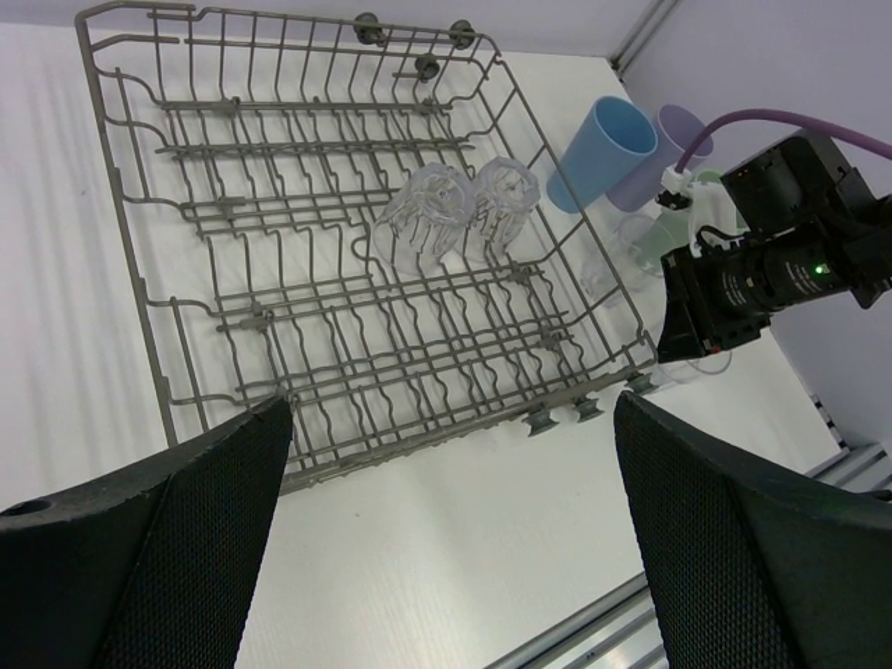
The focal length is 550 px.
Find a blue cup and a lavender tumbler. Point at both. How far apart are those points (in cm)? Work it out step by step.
Blue cup: at (620, 131), depth ≈ 65.7 cm
Lavender tumbler: at (676, 126), depth ≈ 69.0 cm
Difference in the image plane ≈ 8.4 cm
Depth difference = 69.0 - 65.7 = 3.3 cm
Straight-line distance = sqrt(difference in the image plane^2 + depth difference^2) = sqrt(8.4^2 + 3.3^2) = 9.0 cm
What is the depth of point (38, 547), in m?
0.061
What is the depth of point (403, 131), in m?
0.655
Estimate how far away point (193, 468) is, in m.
0.096
